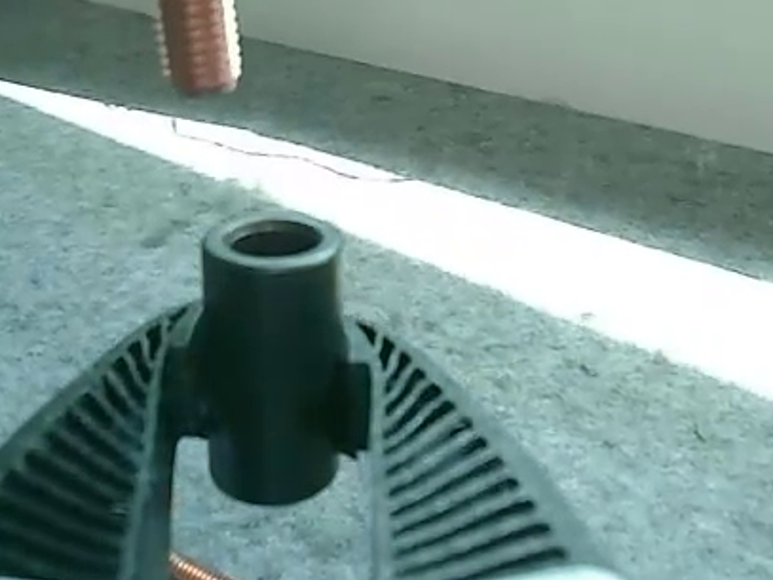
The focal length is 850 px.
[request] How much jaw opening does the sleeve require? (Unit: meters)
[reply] It measures about 0.021 m.
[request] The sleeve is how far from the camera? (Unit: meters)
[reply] I'd say 0.110 m.
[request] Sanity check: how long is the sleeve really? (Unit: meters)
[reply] Approximately 0.040 m.
